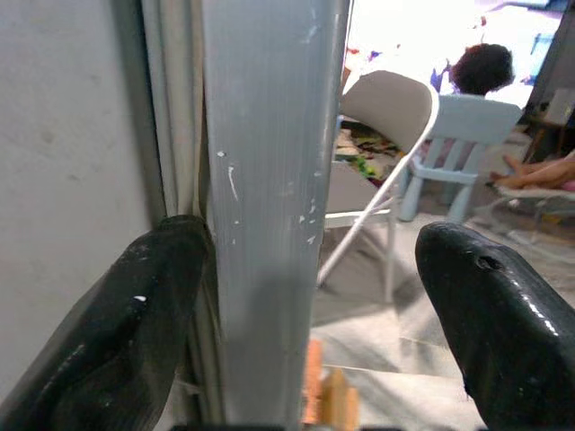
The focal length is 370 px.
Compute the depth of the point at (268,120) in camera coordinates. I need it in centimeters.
8.5cm from the camera.

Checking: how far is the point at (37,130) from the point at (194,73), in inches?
Roughly 1.5in in a straight line.

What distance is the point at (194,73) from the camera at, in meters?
Roughly 0.079m from the viewpoint.

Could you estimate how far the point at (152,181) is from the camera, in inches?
I'd say 3.9in.

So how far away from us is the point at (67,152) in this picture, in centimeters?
The point at (67,152) sits about 8.7cm away.

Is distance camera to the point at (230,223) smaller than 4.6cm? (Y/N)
N

